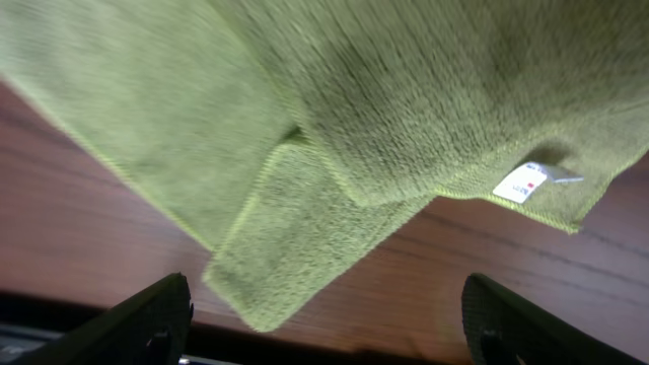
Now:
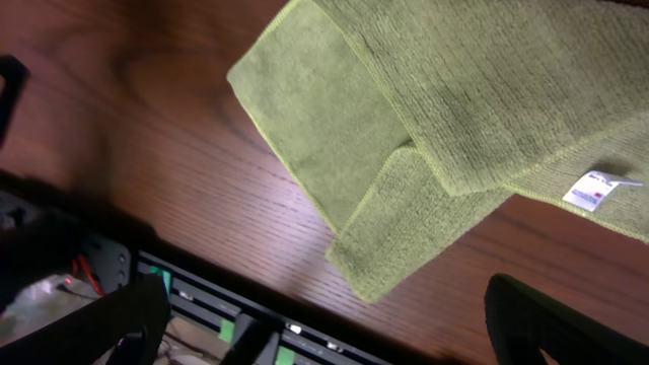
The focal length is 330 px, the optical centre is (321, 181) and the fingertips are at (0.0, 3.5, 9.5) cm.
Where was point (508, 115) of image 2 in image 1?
[441, 97]
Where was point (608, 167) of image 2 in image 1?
[546, 155]
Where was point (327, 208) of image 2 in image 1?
[194, 222]
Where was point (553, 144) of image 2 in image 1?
[495, 138]
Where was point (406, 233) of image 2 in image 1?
[305, 254]
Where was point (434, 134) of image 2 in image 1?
[335, 127]
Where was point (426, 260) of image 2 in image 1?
[333, 278]
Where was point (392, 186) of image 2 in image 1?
[281, 191]
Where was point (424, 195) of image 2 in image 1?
[326, 204]
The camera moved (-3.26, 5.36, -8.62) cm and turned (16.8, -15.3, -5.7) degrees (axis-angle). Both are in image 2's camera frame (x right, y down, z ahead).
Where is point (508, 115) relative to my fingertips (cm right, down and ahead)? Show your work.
In image 1: (441, 97)
Lens distortion: small
Without the rotation = (441, 97) rotated by (-16.8, 15.3, 5.7) degrees = (554, 209)
Shift in y = 209 − 115 = 94 px
Pixels from centre = 209 − 181 = 28 px
Depth = (focal length × move down − pixels from centre × move ahead) ÷ shift = (330 × 5.36 − 28 × (-8.62)) ÷ 94 = (1768.8 − (-241.36)) ÷ 94 = 2010.16 ÷ 94 = 21.4 cm
Right of the camera = (x − centre x) × depth ÷ focal length = (508 − 321) × 21.4 ÷ 330 = 12.1 cm
Down from the camera = (y − centre y) × depth ÷ focal length = (115 − 181) × 21.4 ÷ 330 = -4.3 cm
Offset = (right, down, depth) − fingertips = (12.1, -4.3, 21.4) − (0.0, 3.5, 9.5) = (12.1, -7.8, 11.9) cm
Between the fingers? no
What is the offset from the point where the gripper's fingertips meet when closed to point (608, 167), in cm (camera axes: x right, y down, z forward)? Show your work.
In image 1: (546, 155)
Lens distortion: small
Without the rotation = (546, 155) rotated by (-16.8, 15.3, 5.7) degrees = (718, 296)
Shift in y = 296 − 167 = 129 px
Pixels from centre = 296 − 181 = 115 px
Depth = (focal length × move down − pixels from centre × move ahead) ÷ shift = (330 × 5.36 − 115 × (-8.62)) ÷ 129 = (1768.8 − (-991.3)) ÷ 129 = 2760.1 ÷ 129 = 21.4 cm
Right of the camera ≈ 18.9 cm
Down from the camera ≈ -0.9 cm
Offset = (right, down, depth) − fingertips = (18.9, -0.9, 21.4) − (0.0, 3.5, 9.5) = (18.9, -4.4, 11.9) cm
Between the fingers? no
